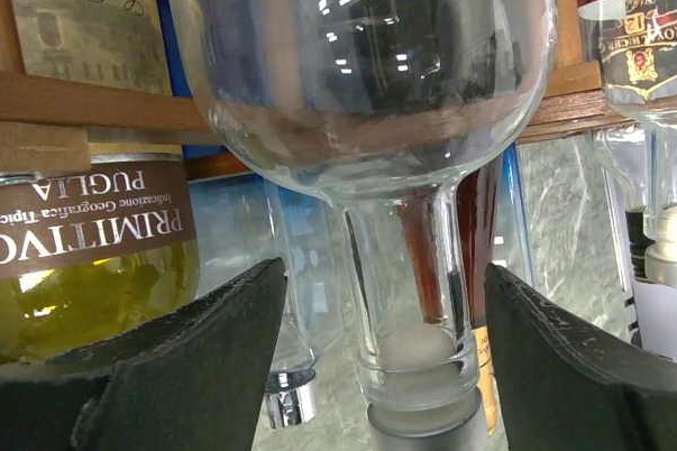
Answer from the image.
**In a sideways sweep starting at the far right edge of the camera view, does the gripper line up with the amber wine bottle at column 63, row 252 after or before its current spot?**
After

**Suppose a toy car drives from the brown wooden wine rack at column 17, row 122 straight to the photo's right side. Does it have to cross the middle of the photo?**
Yes

**If someone blew on the brown wooden wine rack at column 17, row 122 from the side facing away from the middle of the photo, which way would it drift in the image, right or left?**
Right

**Split the photo with one vertical cut so the silver cap at column 430, row 440 and the amber wine bottle at column 63, row 252 land in different parts: is the amber wine bottle at column 63, row 252 in the left or right part?**
Left

